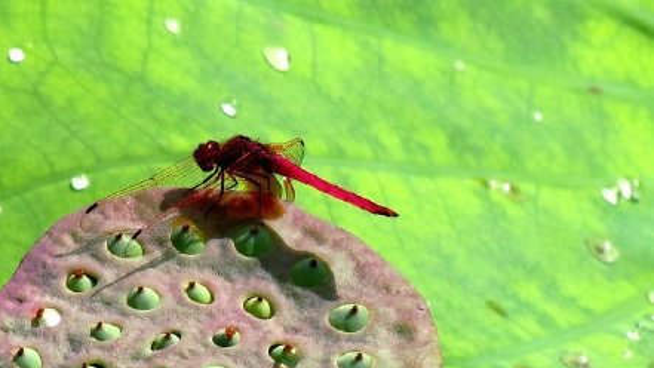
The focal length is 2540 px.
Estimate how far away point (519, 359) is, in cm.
67.6
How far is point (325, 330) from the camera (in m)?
0.465
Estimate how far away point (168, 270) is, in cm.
47.5
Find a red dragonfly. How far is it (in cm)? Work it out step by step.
Location: (246, 174)
Edges: (92, 204), (395, 212)
Size in pixels = √((395 − 92)² + (212 − 204)²) = 303 px
Physical size ≈ 6.1 cm
Distance from the camera = focal length × physical size / size in pixels = 2540 × 6.1 / 303 = 51.1 cm
